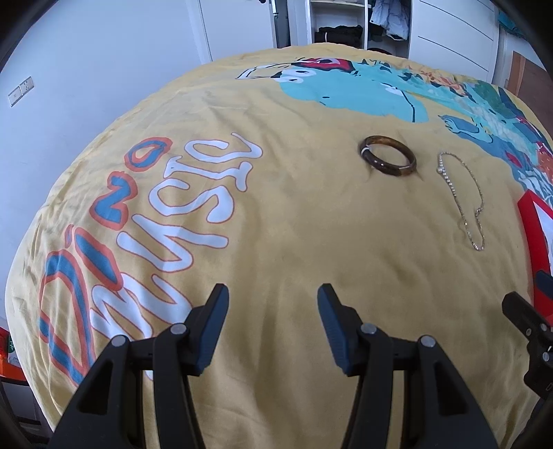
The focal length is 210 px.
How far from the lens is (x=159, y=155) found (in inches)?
10.23

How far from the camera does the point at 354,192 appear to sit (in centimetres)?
19.7

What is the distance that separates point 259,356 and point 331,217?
12.8 cm

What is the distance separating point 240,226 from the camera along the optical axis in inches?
7.13

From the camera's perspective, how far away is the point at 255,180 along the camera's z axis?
0.703 feet

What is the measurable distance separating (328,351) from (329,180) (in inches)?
6.28

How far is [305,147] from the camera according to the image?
0.243 m

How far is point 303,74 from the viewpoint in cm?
42.1

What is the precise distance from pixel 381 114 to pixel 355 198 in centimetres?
21.2

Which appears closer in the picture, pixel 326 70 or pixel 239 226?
pixel 239 226

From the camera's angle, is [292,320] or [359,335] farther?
[292,320]

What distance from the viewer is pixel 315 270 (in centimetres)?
15.5

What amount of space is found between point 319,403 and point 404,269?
0.394 feet

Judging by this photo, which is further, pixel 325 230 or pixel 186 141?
pixel 186 141

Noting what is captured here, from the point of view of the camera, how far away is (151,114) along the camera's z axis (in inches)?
14.98

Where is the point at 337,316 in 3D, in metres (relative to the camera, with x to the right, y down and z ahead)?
(0.028, 0.037, 0.087)

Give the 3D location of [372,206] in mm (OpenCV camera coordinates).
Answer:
(94, -26, 186)
